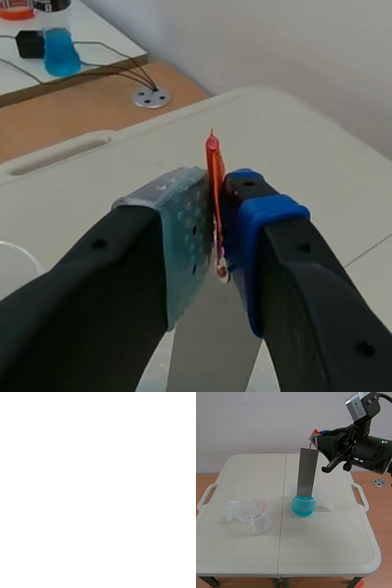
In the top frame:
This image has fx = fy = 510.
Q1. Say the depth of the orange handle at pixel <216, 182>.
A. 5.1 inches B. 10.1 inches C. 20.1 inches
A1. A

Q2. Pick the nearer of the point at <278, 218> and the point at <33, 213>.
A. the point at <278, 218> B. the point at <33, 213>
A2. A

Q3. Estimate how far the orange handle at pixel <216, 182> lies from the point at <97, 32> in the physical scene.
A. 341.1 inches B. 44.2 inches C. 87.4 inches D. 172.6 inches
A3. B

Q4. Where along the depth axis is the point at <160, 99>, counting from the camera?
A. 14.2 inches B. 23.5 inches C. 38.9 inches D. 8.5 inches
A4. C

Q5. Estimate how far from the lens the point at <83, 57> is.
A. 140.7 inches B. 42.5 inches C. 77.3 inches
A5. B

